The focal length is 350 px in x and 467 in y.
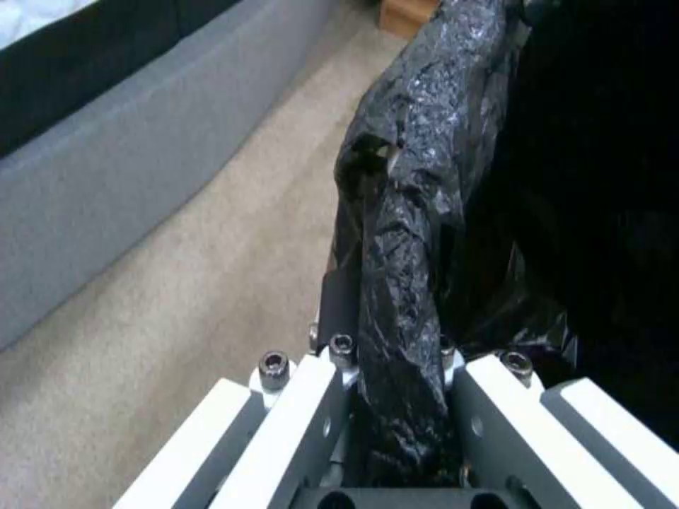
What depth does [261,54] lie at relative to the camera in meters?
0.667

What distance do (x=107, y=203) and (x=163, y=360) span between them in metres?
0.181

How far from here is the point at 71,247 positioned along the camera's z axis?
1.496 feet

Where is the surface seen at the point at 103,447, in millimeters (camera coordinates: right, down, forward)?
(-284, 168, 408)

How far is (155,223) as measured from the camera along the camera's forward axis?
56.4cm

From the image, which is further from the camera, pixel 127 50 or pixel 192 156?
pixel 192 156

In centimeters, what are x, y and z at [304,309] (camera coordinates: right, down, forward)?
(-5.9, 6.0, 53.7)

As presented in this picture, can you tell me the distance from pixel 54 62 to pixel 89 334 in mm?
264

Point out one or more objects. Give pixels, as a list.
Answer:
- black bag [417,211]

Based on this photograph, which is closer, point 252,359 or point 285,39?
point 252,359

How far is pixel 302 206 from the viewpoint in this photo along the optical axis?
2.111 ft

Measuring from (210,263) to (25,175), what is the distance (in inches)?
9.33

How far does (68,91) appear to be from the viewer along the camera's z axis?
1.263 feet

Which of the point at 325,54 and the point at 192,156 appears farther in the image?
the point at 325,54

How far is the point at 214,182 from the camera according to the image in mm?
640

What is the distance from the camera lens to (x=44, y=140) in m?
0.382

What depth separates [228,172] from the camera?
657 millimetres

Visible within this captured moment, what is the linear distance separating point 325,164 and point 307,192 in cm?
7.7
